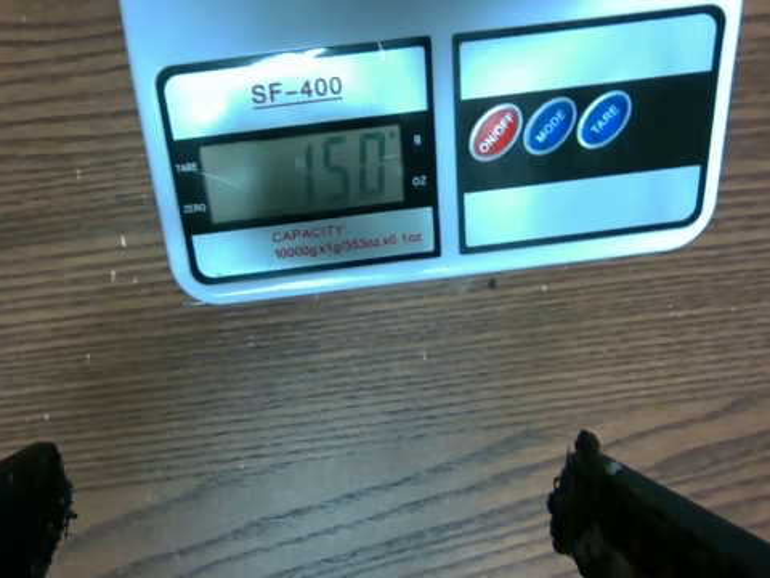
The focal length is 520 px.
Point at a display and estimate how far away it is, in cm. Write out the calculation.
Location: (326, 170)
Edge pixels: (206, 185), (401, 164)
Span in pixels = √((401 − 206)² + (185 − 164)²) = 196 px
Actual span ≈ 5.1 cm
Distance from the camera = focal length × actual span / span in pixels = 520 × 5.1 / 196 = 13.5 cm
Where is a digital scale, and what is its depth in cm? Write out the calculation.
Location: (397, 142)
Edge pixels: (148, 151), (721, 151)
Span in pixels = 721 − 148 = 573 px
Actual span ≈ 15.1 cm
Distance from the camera = focal length × actual span / span in pixels = 520 × 15.1 / 573 = 13.7 cm
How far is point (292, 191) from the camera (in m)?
0.14
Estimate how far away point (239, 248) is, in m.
0.14
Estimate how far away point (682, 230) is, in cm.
14.4
